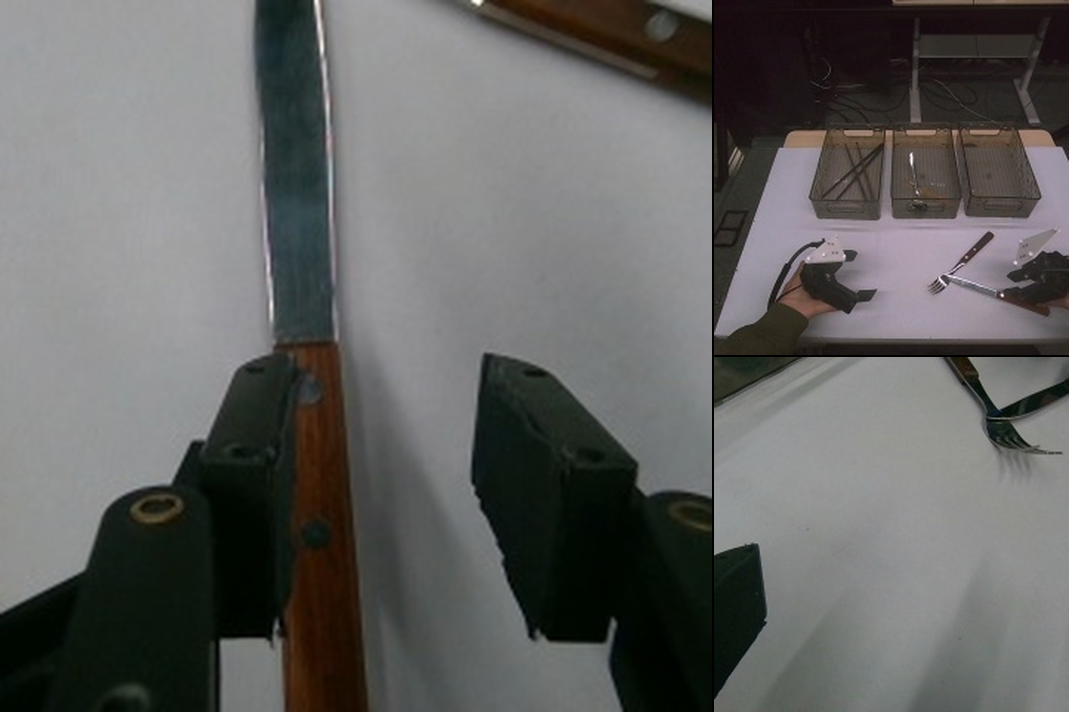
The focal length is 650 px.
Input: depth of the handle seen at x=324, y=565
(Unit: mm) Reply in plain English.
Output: The distance between the lens and the handle seen at x=324, y=565 is 103 mm.
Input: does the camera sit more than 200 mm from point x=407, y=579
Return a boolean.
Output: False
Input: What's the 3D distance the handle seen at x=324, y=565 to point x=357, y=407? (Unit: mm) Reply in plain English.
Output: Taking depth into account, the handle seen at x=324, y=565 and point x=357, y=407 are 37 mm apart.
